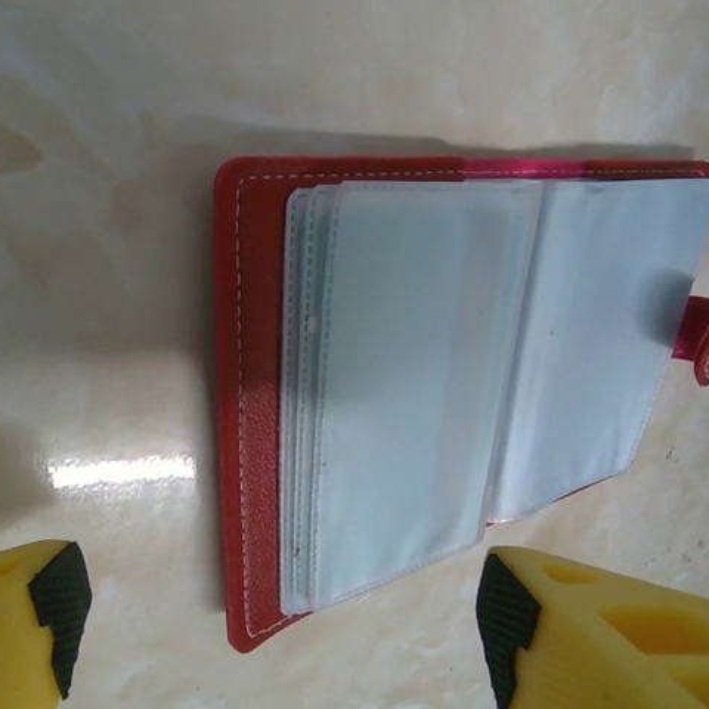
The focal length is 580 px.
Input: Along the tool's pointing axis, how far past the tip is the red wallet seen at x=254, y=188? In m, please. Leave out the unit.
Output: 0.03
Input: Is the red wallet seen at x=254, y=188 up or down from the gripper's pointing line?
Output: up
